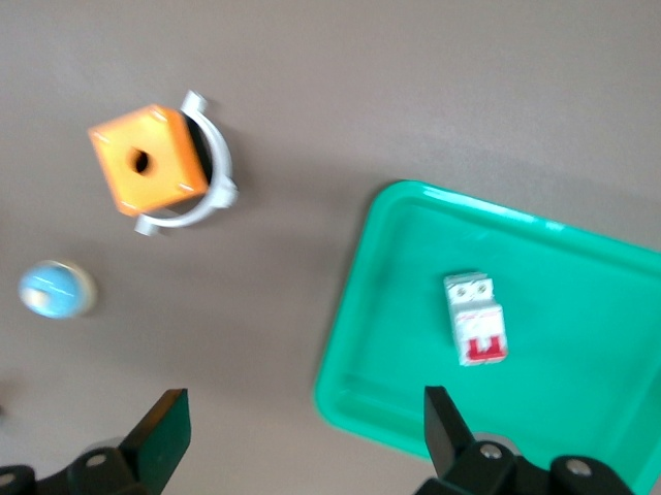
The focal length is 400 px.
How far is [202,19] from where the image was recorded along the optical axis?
37.8 cm

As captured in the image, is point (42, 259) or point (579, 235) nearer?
point (579, 235)

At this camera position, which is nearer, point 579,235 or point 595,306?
point 579,235

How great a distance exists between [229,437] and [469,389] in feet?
0.918

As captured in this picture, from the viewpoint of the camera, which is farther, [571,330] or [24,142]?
[24,142]

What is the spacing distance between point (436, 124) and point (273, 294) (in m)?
0.235

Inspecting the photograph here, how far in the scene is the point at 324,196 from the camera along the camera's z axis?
1.297ft

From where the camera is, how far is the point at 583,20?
0.333 metres

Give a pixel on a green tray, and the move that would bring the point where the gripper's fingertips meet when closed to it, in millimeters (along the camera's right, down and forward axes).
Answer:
(589,401), offset (266, 93, 231)

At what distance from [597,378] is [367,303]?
237 millimetres

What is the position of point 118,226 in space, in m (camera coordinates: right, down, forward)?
(-0.235, -0.025, 0.435)

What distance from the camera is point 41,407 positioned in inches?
19.75

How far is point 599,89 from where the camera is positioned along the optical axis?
1.119 feet

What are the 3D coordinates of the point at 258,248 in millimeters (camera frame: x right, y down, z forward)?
(-77, -1, 416)

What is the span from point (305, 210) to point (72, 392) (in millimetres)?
375

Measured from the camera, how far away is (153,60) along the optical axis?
0.392 metres

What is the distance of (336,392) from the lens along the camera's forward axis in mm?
420

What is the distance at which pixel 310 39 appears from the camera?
367mm
